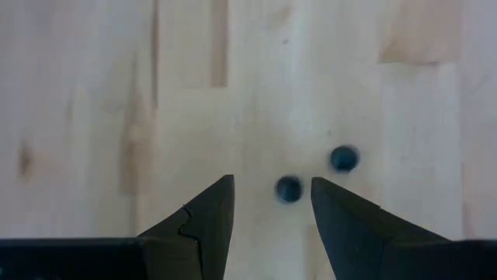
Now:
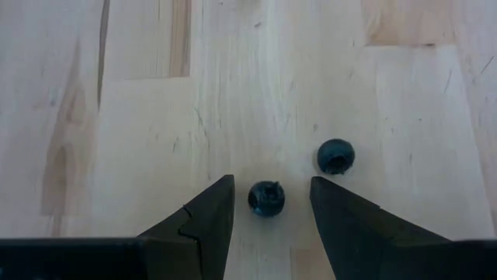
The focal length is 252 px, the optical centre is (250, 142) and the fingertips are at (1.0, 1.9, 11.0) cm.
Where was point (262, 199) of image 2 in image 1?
[287, 187]
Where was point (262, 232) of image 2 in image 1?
[284, 215]
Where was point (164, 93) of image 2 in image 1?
[208, 101]
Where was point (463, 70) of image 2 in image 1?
[460, 87]
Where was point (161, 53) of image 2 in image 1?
[204, 66]
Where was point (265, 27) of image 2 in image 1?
[291, 44]
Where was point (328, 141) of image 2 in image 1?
[339, 147]
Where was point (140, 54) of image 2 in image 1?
[187, 66]
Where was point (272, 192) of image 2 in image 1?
[295, 182]
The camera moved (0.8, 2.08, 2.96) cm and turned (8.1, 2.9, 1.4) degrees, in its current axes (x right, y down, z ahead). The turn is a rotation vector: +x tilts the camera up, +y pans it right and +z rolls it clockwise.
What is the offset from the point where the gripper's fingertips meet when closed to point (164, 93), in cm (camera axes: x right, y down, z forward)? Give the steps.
Same point in image 1: (208, 101)
Lens distortion: small
With the camera's turn undone = (208, 101) rotated by (-8.1, -2.9, -1.4) degrees = (195, 138)
Disparity in y = 138 - 93 = 45 px
Pixels from centre = 138 - 142 = -4 px
Depth = (focal length * move down - pixels from centre * move ahead) / disparity = (252 * 2.08 - (-4) * 2.96) / 45 = (524.16 - (-11.84)) / 45 = 536 / 45 = 11.9 cm
Right of the camera = (x - centre x) * depth / focal length = (164 - 250) * 11.9 / 252 = -4.1 cm
Down from the camera = (y - centre y) * depth / focal length = (93 - 142) * 11.9 / 252 = -2.3 cm
Offset = (right, down, depth) - fingertips = (-4.1, -2.3, 11.9) - (1.0, 1.9, 11.0) = (-5.1, -4.2, 0.9) cm
Between the fingers? no
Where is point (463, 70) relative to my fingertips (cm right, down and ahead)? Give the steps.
Same point in image 1: (460, 87)
Lens distortion: small
With the camera's turn undone = (460, 87) rotated by (-8.1, -2.9, -1.4) degrees = (434, 120)
Disparity in y = 120 - 70 = 50 px
Pixels from centre = 120 - 142 = -22 px
Depth = (focal length * move down - pixels from centre * move ahead) / disparity = (252 * 2.08 - (-22) * 2.96) / 50 = (524.16 - (-65.12)) / 50 = 589.28 / 50 = 11.8 cm
Right of the camera = (x - centre x) * depth / focal length = (463 - 250) * 11.8 / 252 = 10.0 cm
Down from the camera = (y - centre y) * depth / focal length = (70 - 142) * 11.8 / 252 = -3.4 cm
Offset = (right, down, depth) - fingertips = (10.0, -3.4, 11.8) - (1.0, 1.9, 11.0) = (9.0, -5.3, 0.8) cm
Between the fingers? no
